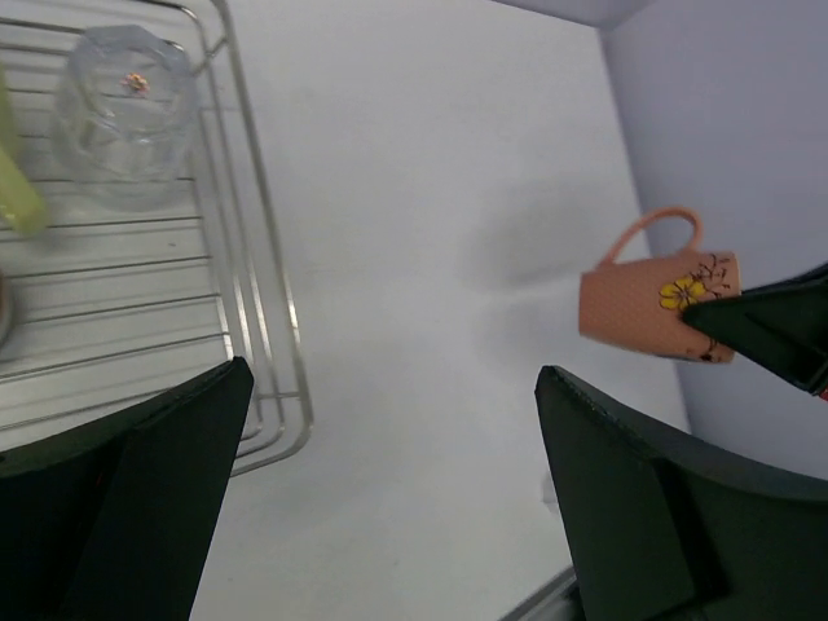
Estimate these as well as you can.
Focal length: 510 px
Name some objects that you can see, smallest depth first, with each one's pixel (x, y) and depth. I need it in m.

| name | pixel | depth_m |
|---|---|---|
| clear glass cup | [126, 111] | 0.278 |
| metal wire dish rack | [114, 311] | 0.358 |

